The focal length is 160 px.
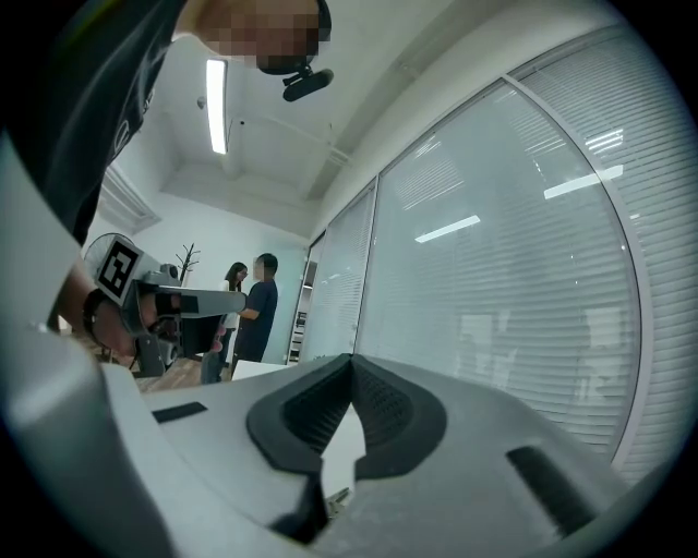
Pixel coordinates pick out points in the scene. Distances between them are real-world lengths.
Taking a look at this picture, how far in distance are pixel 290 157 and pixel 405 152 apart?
2192 mm

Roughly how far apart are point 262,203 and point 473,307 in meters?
3.409

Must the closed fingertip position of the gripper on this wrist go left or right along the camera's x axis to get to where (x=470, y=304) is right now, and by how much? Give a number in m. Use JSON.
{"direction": "right", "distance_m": 0.385}

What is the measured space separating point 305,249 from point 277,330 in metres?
1.542

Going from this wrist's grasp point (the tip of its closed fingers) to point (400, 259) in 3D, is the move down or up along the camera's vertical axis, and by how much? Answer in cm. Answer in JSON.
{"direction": "up", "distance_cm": 13.3}

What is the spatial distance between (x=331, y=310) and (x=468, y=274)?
107.2cm

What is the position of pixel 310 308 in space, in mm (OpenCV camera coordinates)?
(-468, 392, 1894)

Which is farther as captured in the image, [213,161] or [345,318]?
[213,161]

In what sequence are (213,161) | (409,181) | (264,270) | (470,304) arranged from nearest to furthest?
(470,304) → (409,181) → (264,270) → (213,161)

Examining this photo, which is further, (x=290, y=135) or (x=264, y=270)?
(x=290, y=135)

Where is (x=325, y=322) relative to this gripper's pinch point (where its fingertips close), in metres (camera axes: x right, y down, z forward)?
(-0.202, 0.345, 1.271)

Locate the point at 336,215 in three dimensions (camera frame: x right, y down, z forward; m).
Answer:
(-0.161, -0.733, 1.907)

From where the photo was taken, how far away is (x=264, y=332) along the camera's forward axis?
1408 mm

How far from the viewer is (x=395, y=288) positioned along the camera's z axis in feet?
2.535

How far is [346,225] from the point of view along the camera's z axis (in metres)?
1.613

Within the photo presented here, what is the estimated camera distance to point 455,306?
49.0 centimetres

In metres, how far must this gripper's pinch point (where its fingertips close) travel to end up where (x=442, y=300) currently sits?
0.552

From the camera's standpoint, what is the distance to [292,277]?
9.155ft

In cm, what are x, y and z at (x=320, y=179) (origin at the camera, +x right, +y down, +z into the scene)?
(-55.8, -181.9, 280.4)

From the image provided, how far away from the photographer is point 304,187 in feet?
9.257

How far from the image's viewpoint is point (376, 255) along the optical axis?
0.981m

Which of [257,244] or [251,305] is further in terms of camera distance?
[257,244]

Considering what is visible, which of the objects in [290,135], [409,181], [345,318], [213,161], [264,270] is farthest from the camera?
[213,161]

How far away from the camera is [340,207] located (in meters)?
1.874

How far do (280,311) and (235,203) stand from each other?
2131 millimetres

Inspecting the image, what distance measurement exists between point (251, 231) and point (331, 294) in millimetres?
2141

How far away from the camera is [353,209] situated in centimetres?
154.3
